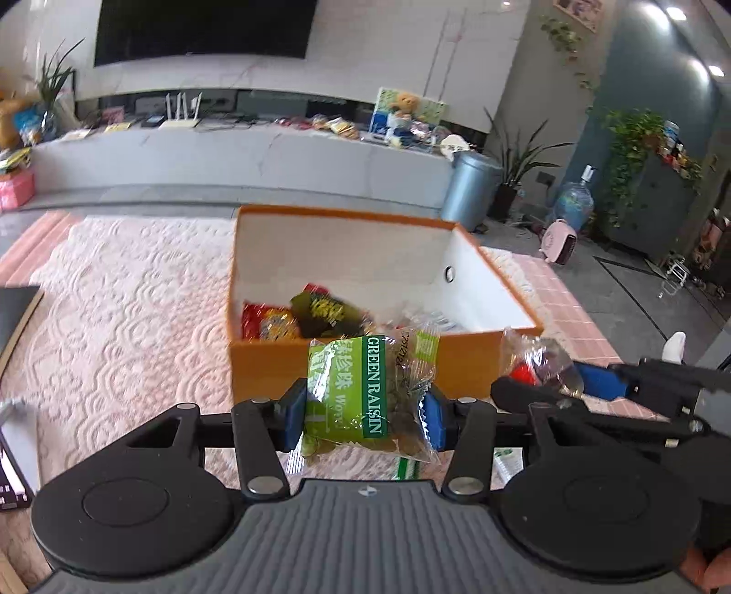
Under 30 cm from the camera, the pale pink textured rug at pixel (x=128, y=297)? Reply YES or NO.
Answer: NO
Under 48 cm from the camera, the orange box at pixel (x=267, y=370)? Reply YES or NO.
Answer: YES
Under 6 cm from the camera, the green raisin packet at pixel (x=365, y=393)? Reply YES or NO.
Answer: NO
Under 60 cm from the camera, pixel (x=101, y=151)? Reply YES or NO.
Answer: NO
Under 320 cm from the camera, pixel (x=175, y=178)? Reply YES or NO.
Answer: YES
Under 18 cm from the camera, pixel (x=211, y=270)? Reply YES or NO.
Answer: NO
